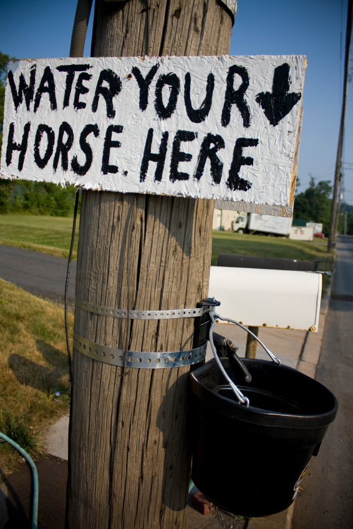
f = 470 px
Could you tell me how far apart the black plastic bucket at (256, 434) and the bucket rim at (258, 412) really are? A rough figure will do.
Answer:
5cm.
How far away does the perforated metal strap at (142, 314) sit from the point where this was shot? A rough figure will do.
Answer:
102cm.
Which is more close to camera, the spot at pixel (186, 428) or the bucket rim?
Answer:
The bucket rim.
